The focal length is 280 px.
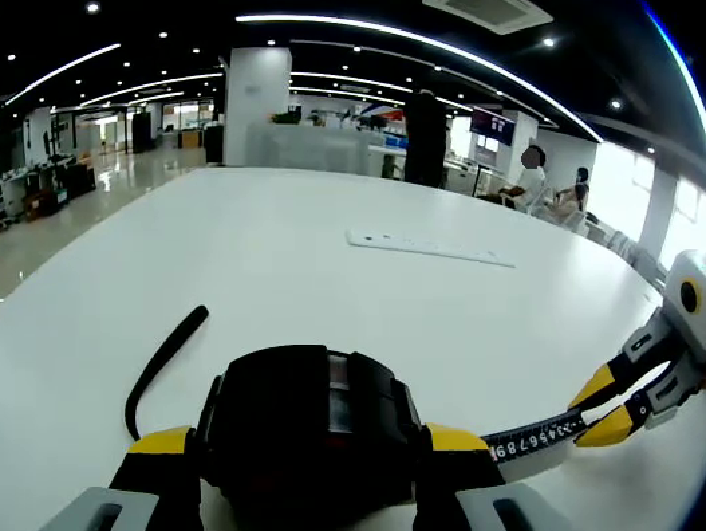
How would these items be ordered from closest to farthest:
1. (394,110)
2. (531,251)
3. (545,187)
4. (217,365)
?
(217,365) → (531,251) → (545,187) → (394,110)

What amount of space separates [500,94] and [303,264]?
6.758 metres

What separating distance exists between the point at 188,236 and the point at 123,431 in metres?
0.288

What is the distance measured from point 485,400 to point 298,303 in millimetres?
181

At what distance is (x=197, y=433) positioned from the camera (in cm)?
7.6

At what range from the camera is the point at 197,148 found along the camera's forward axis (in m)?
5.003

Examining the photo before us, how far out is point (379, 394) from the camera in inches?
3.29

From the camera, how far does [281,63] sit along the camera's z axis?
454.9cm

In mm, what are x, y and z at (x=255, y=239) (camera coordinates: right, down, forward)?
(-128, -36, 360)

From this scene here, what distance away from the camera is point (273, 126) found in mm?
910

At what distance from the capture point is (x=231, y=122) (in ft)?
15.603

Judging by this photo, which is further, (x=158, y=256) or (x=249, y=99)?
(x=249, y=99)

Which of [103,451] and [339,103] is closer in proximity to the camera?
[103,451]

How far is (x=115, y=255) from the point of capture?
271mm

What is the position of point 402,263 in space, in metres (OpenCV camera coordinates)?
(0.064, -0.003, 0.364)

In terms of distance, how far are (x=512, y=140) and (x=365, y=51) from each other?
11.389 feet

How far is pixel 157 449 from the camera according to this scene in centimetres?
6.1
